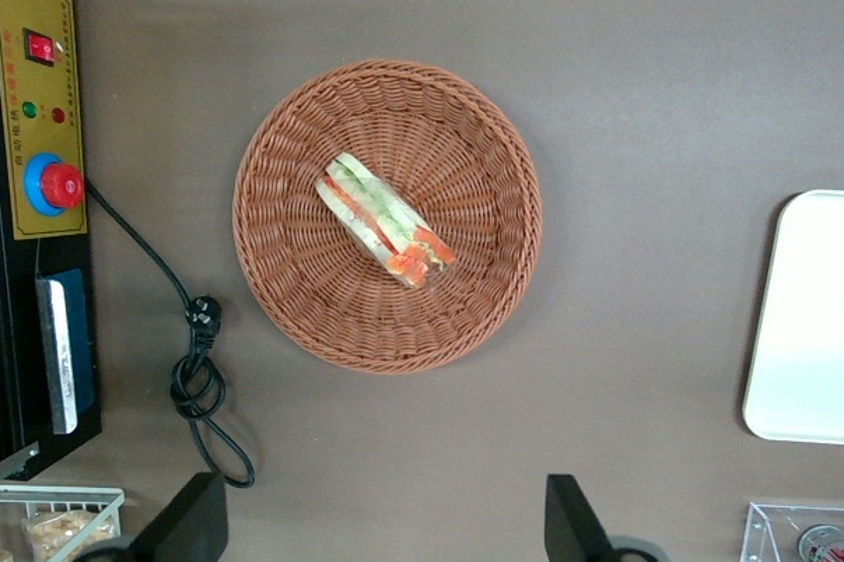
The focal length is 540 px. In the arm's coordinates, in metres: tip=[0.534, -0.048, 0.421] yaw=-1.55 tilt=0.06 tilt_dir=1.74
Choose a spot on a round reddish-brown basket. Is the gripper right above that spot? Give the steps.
Round reddish-brown basket: at (424, 132)
Going straight down, the gripper lands at: (441, 289)
Gap right in the image ≈ -0.016 m
Gap up in the image ≈ 0.157 m
Image right, in the arm's axes = (cos(yaw), sin(yaw)) = (cos(-1.55), sin(-1.55)) = (0.021, -1.000)
Image up, in the arm's axes = (-sin(yaw), cos(yaw)) = (1.000, 0.021)
Move = gap right * image right + gap up * image up = -0.016 * (0.021, -1.000) + 0.157 * (1.000, 0.021) = (0.157, 0.019) m
New position = tip + move = (0.534, -0.048) + (0.157, 0.019) = (0.691, -0.029) m
Distance to move = sqrt(0.157^2 + 0.019^2) = 0.158 m
Lined up (within 0.02 m)? 0.158 >= 0.02, so no
